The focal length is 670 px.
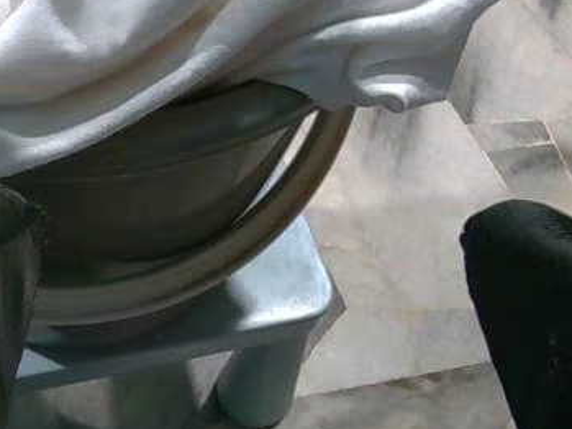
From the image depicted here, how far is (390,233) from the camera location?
89.9 centimetres

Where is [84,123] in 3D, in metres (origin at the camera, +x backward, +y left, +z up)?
(-0.183, 0.057, 0.026)

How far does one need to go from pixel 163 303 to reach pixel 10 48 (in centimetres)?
18.0

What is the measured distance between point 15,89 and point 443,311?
75.3cm

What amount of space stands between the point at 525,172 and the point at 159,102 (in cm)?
90.1

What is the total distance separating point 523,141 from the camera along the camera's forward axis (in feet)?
3.386

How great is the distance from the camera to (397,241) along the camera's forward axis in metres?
0.894

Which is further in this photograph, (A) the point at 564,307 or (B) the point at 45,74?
(B) the point at 45,74

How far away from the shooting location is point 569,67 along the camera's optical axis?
44.88 inches

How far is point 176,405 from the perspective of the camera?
2.374 ft

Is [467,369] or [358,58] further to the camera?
[467,369]

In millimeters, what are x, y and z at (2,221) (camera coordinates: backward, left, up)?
(-83, 37, -1)

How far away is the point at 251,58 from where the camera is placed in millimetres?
210

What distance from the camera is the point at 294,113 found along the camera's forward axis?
0.222 metres

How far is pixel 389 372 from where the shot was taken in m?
0.802

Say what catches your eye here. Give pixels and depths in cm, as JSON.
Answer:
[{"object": "small pale blue stool", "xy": [238, 315], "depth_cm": 48.2}, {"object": "grey basin", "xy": [231, 225], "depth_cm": 33.1}]

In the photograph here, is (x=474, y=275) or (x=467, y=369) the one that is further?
(x=467, y=369)

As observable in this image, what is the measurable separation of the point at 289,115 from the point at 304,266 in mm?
298
